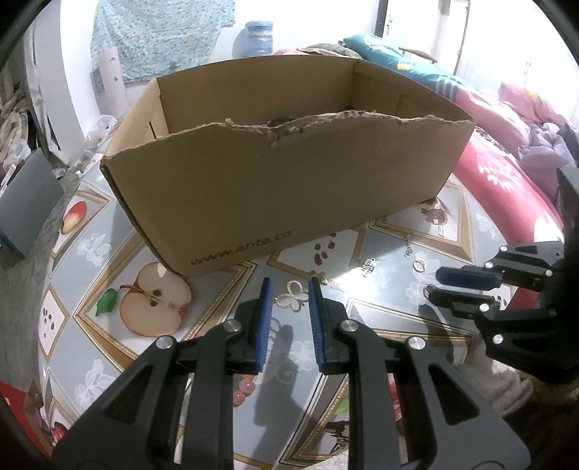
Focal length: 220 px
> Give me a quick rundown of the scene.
An open cardboard box sits on a table with a fruit-patterned cover, with small jewelry-like pieces scattered in front of it. Two black grippers reach in, one from the bottom and one from the right. Behind the table are pink and blue bedding and a bright room.
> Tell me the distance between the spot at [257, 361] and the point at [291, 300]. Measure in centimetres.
9.0 centimeters
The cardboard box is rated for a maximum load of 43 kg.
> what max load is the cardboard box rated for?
The cardboard box is rated for 43 kg.
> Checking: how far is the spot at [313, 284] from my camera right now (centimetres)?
11.4 centimeters
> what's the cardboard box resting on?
The cardboard box is on the table with the fruit-patterned cover.
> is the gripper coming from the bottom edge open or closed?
Open, fingers apart
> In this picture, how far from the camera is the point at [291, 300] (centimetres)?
15.5 centimeters
